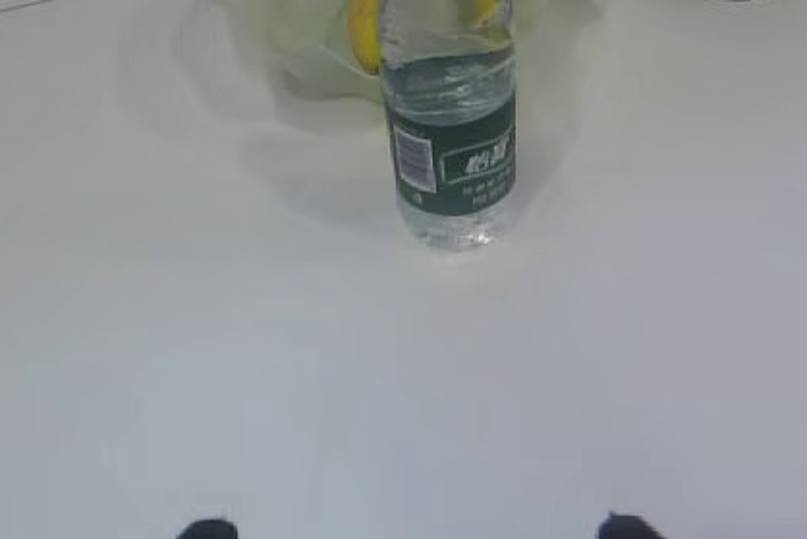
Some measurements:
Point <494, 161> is 50 mm above the work surface.
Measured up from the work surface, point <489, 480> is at 0 mm.
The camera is 339 mm above the work surface.
